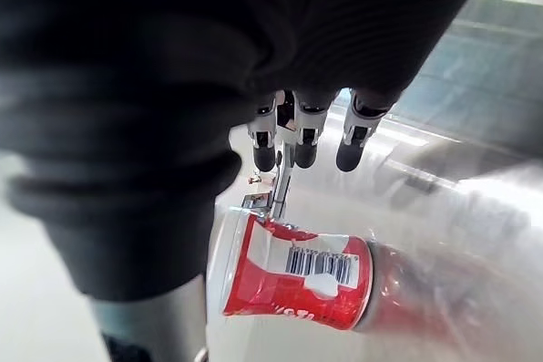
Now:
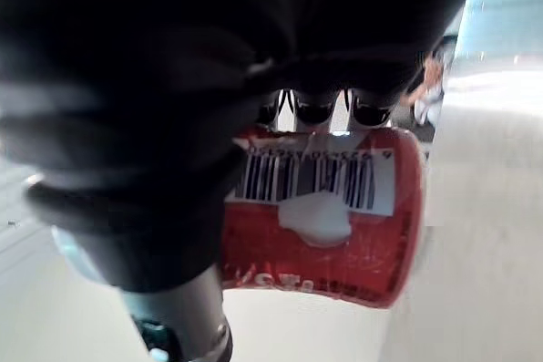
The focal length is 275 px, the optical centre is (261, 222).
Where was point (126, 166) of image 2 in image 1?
on the gripper
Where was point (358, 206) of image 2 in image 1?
moved
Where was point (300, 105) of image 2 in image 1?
on the gripper
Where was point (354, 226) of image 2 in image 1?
moved
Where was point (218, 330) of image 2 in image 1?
on the gripper
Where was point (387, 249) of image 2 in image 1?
moved
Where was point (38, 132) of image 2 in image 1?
on the gripper
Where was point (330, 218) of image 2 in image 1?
moved
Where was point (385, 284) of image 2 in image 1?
on the gripper
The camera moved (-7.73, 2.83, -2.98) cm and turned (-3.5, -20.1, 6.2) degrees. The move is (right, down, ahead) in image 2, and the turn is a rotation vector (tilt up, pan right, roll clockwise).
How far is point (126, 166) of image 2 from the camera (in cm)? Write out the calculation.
Same point in image 1: it moves with the camera, so can't triangulate
Estimated depth ≈ 5.0 cm
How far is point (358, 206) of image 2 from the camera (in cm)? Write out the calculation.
Same point in image 1: it moved, so can't triangulate
Estimated depth ≈ 8.8 cm
